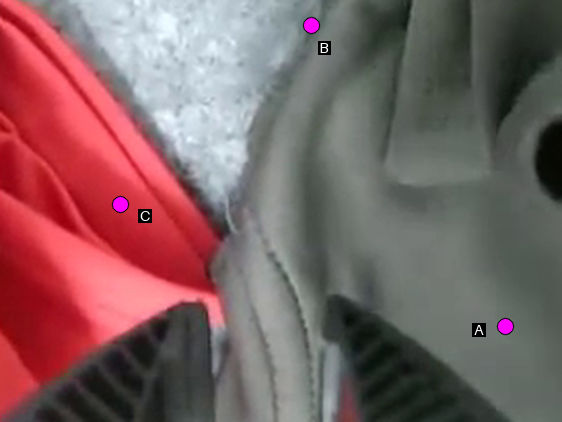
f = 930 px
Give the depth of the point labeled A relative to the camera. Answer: 18.1 centimetres
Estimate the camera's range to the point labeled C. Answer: 17.0 centimetres
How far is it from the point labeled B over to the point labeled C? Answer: 4.8 centimetres
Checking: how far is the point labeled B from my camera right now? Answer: 16.5 centimetres
